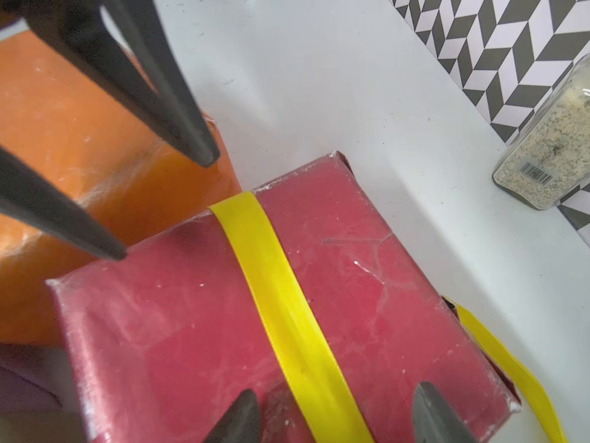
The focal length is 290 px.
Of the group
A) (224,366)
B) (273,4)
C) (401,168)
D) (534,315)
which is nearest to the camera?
(224,366)

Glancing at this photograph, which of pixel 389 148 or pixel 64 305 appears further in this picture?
pixel 389 148

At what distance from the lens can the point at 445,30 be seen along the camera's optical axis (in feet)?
1.079

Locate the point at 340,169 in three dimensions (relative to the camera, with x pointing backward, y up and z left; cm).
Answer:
(-14.4, 2.4, -2.4)

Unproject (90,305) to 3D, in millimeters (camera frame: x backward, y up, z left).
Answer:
(-111, -30, 77)

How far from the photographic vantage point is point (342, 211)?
0.431ft

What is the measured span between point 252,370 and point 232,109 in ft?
0.790

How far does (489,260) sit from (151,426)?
0.248 m

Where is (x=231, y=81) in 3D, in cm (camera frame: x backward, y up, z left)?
(-30.3, 13.3, 6.4)

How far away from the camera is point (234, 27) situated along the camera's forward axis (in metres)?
0.349

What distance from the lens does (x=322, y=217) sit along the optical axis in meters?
0.129

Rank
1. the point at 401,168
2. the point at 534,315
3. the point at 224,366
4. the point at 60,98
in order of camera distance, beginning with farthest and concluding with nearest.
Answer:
the point at 401,168
the point at 534,315
the point at 60,98
the point at 224,366

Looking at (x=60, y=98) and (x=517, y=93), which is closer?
(x=60, y=98)

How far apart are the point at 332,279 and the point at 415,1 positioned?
0.395 m

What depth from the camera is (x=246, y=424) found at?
0.237 ft

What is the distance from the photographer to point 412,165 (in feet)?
0.880

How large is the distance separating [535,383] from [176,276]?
0.231 m

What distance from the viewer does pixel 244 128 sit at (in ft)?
0.898

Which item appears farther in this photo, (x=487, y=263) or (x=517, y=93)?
(x=517, y=93)

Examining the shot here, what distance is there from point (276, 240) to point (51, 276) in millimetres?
106

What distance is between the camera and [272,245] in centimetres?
12.1

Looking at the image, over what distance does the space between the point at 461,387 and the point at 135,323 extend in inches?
4.78

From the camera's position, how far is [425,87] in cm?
32.6
